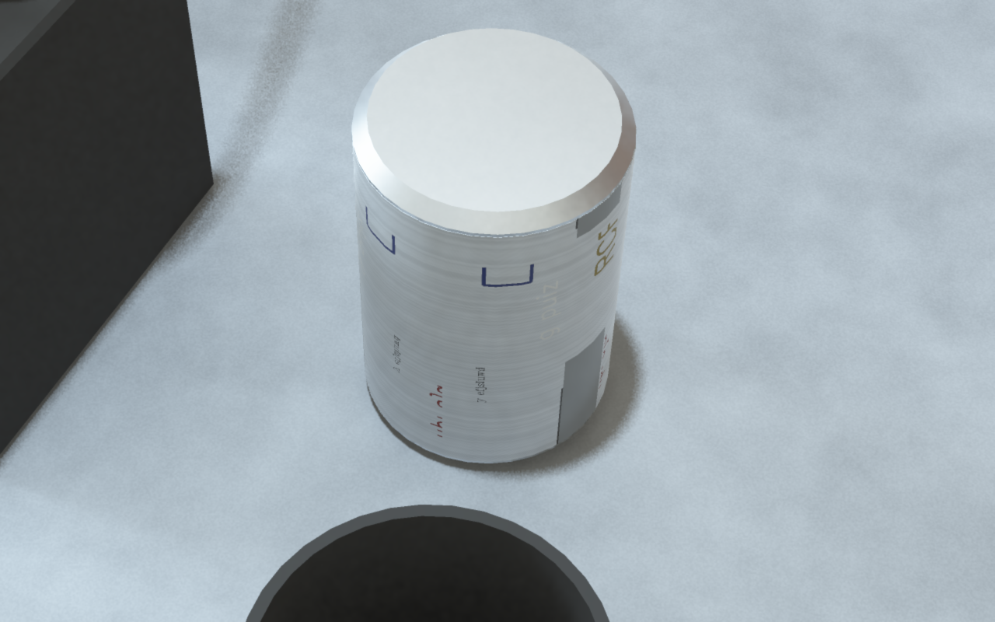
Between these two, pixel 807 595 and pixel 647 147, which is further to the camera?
pixel 647 147

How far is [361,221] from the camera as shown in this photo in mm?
477

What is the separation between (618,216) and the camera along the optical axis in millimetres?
470

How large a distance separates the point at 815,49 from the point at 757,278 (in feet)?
0.364

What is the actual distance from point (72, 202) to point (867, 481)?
24.4cm

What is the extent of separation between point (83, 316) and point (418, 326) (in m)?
0.119

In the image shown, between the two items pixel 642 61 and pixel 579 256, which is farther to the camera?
pixel 642 61

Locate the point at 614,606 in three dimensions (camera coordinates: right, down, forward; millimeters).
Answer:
(33, 82, 502)

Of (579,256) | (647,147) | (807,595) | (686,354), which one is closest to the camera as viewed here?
(579,256)

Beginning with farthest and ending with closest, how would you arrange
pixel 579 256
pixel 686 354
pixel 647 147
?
pixel 647 147 > pixel 686 354 > pixel 579 256

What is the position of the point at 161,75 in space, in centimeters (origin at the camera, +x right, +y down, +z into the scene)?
(-9.9, -7.0, 53.3)

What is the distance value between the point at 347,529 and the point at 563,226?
101mm

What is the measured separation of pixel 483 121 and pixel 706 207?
0.494 ft

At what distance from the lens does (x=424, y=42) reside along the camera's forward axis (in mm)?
482

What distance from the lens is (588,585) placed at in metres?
0.387

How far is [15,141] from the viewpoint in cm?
47.2

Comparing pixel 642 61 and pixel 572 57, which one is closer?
pixel 572 57

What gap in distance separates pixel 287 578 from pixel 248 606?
0.117 m

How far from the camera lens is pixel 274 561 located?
508mm

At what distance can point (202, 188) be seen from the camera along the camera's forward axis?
0.587m

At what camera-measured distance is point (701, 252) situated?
58.3cm

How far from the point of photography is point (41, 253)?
506 millimetres

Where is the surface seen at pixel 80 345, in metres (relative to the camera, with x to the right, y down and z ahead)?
(-0.127, 0.011, 0.548)
